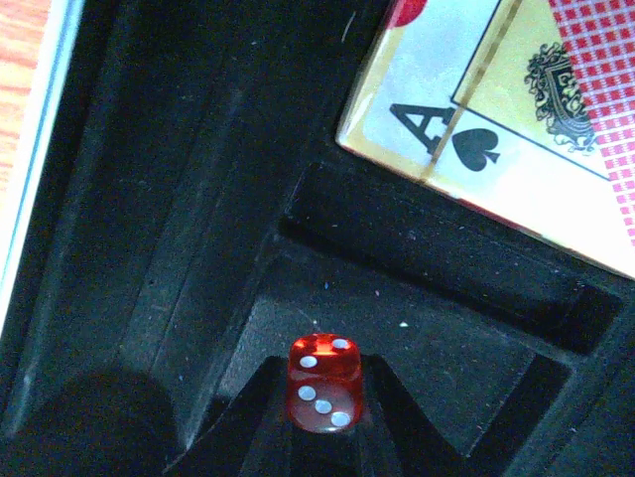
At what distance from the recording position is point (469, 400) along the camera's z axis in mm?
121

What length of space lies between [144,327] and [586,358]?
0.414ft

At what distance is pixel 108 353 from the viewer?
0.11 meters

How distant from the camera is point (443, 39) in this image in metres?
0.09

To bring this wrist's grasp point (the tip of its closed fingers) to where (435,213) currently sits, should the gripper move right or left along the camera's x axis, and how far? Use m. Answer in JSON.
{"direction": "right", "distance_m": 0.030}

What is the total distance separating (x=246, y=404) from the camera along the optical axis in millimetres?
65

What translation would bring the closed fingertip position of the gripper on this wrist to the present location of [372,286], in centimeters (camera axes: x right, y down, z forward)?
(1.4, -2.0, 1.3)

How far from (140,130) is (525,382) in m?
0.13

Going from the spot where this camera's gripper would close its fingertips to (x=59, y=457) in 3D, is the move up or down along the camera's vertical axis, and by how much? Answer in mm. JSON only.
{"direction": "down", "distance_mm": 25}

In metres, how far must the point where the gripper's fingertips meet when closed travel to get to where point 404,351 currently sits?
0.03

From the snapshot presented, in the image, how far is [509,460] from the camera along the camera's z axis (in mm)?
118

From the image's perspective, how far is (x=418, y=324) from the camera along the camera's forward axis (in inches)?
4.45

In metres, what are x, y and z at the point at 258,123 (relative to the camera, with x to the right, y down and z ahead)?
(-0.015, -0.028, 0.097)

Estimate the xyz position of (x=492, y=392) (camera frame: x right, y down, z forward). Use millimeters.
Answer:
(55, 48, 121)

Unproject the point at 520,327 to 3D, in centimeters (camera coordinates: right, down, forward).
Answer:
(5.9, 2.6, 11.3)

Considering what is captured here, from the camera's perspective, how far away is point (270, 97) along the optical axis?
3.75 inches

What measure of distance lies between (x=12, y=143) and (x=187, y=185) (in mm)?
50

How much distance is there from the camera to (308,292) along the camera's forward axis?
0.11m

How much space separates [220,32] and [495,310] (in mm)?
105

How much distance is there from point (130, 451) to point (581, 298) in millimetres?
138

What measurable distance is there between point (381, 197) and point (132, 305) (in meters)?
0.07

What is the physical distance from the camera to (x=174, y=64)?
9.2 cm
